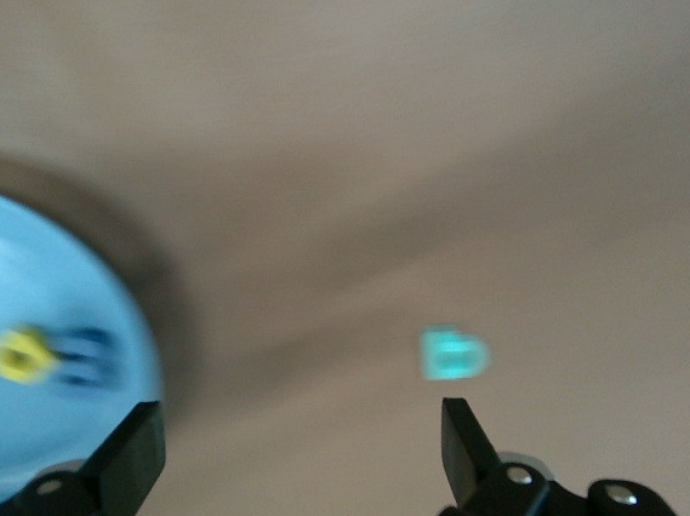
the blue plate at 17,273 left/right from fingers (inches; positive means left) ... 5.5
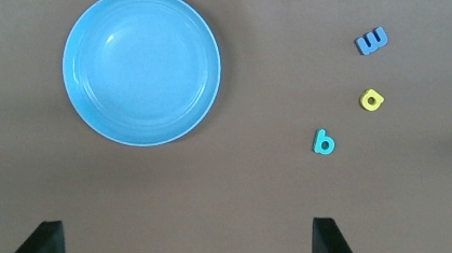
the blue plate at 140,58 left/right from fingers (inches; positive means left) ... 3.5
